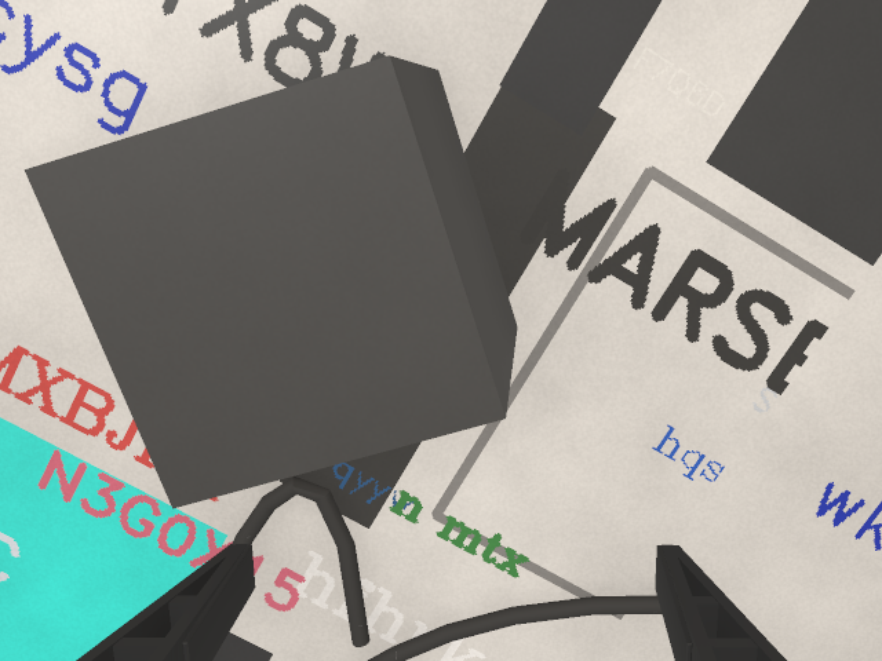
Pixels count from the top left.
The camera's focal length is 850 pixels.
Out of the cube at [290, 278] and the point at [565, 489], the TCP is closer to the cube at [290, 278].
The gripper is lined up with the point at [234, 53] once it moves 49 millimetres to the left and 75 millimetres up.
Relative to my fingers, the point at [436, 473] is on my left.
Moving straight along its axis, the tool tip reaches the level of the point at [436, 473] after 75 millimetres.
